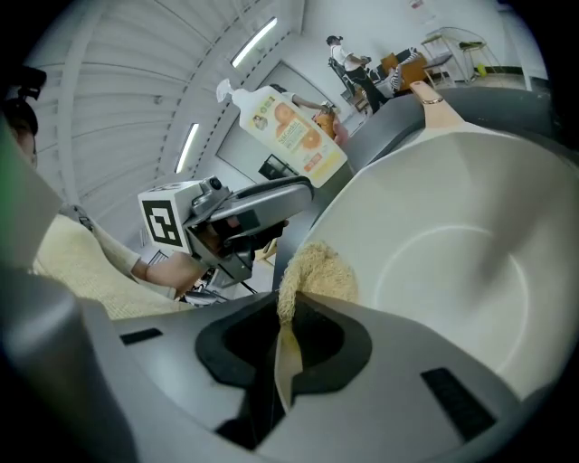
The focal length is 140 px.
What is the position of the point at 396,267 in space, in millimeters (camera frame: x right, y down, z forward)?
(127, 49, 133)

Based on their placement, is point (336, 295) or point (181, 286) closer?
point (336, 295)

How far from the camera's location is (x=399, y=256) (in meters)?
0.136

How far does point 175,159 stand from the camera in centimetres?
248.6

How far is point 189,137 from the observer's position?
2.065 m

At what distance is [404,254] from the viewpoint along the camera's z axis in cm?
13.3

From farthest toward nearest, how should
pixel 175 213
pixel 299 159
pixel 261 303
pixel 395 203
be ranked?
1. pixel 299 159
2. pixel 395 203
3. pixel 175 213
4. pixel 261 303

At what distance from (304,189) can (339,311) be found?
4.02 inches

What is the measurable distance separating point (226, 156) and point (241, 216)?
4.932 m

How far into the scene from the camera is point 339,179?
247 millimetres

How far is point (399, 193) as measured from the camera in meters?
0.138

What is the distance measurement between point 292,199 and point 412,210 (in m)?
0.150

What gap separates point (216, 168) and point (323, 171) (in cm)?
504.1

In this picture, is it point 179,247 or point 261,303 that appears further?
point 179,247

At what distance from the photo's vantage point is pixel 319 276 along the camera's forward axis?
11.9cm

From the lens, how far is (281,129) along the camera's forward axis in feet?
0.741

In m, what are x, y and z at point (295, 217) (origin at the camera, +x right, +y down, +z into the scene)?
(0.015, -0.020, 0.325)
